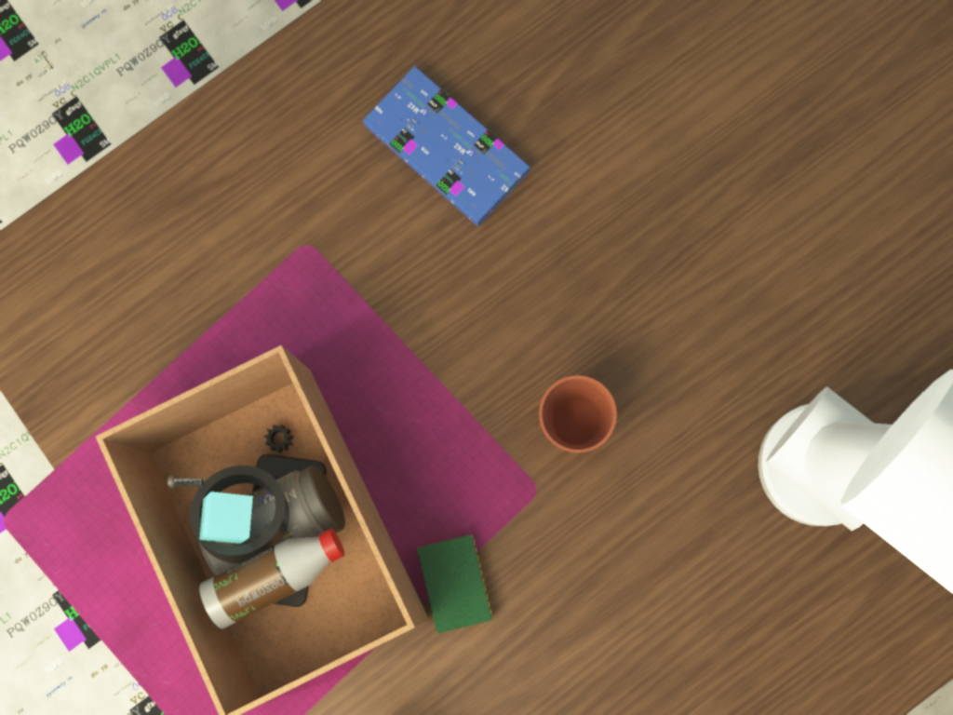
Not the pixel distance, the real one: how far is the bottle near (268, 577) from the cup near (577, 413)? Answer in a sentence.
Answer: The distance of the bottle near (268, 577) from the cup near (577, 413) is about 38 cm.
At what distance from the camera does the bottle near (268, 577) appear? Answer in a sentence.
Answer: The bottle near (268, 577) appears at a camera distance of 132 cm.
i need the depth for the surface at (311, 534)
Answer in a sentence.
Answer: The distance from the camera to the surface at (311, 534) is 140 cm.
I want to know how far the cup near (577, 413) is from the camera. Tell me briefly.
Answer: The camera depth at the cup near (577, 413) is 148 cm.
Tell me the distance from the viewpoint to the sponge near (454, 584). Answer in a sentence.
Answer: Along the camera's viewing axis, the sponge near (454, 584) is 144 cm out.
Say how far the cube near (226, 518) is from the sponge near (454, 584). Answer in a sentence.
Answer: The real-world distance between the cube near (226, 518) and the sponge near (454, 584) is approximately 26 cm.
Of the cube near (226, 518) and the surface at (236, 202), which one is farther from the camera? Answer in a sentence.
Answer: Ranking the surface at (236, 202) and the cube near (226, 518) by depth, the farther comes out as the surface at (236, 202).
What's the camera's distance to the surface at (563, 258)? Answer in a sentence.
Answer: Measured from the camera, the surface at (563, 258) is 151 cm away.
